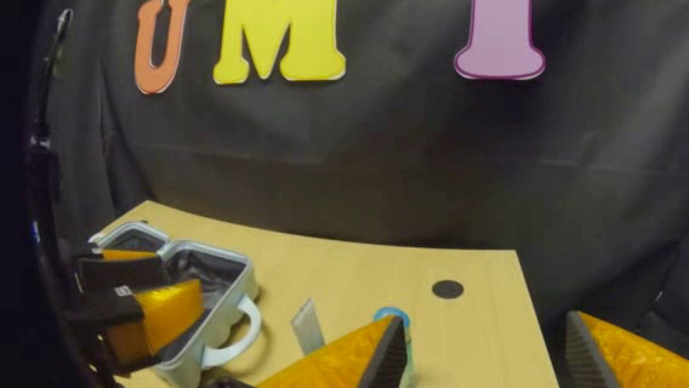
Nearer to camera: the spot at <411, 177>, or the spot at <523, 53>?
=> the spot at <523, 53>
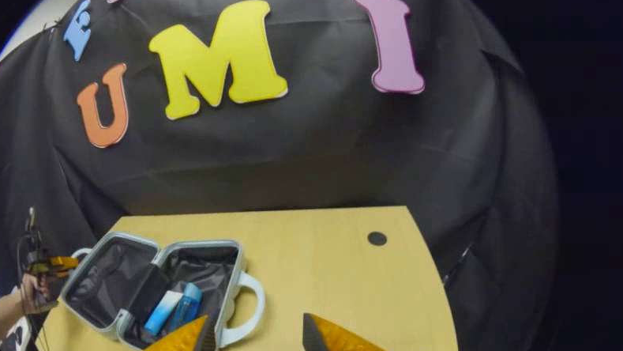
Nearer to camera: the spot at <197, 80>, or the spot at <384, 161>?
=> the spot at <197, 80>
